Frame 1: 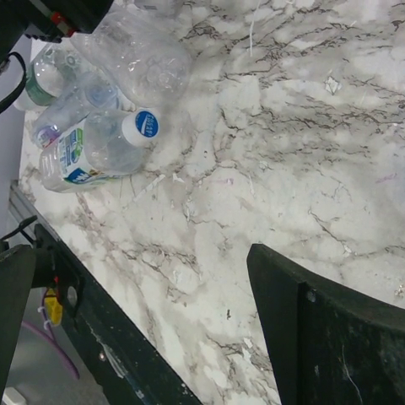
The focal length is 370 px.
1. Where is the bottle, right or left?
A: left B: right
A: left
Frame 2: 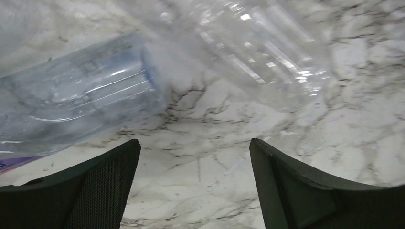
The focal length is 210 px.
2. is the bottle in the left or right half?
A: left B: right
A: left
